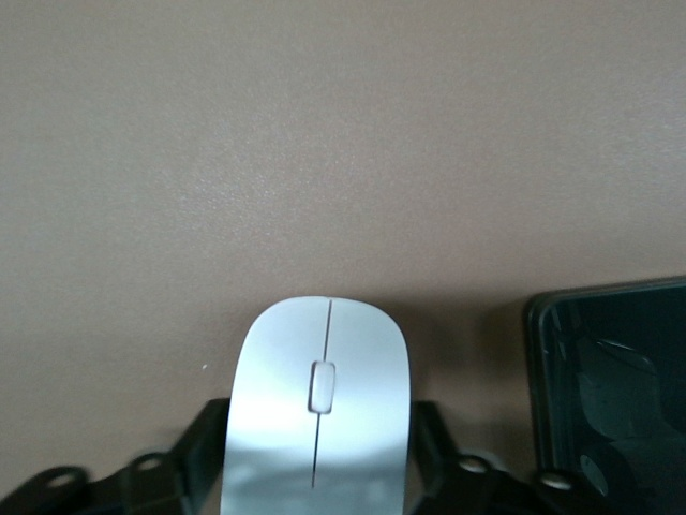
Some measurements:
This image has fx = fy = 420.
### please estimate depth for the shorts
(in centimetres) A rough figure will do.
Not visible

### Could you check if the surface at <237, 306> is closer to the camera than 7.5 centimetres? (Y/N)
N

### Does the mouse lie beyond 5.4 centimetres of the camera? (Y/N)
Y

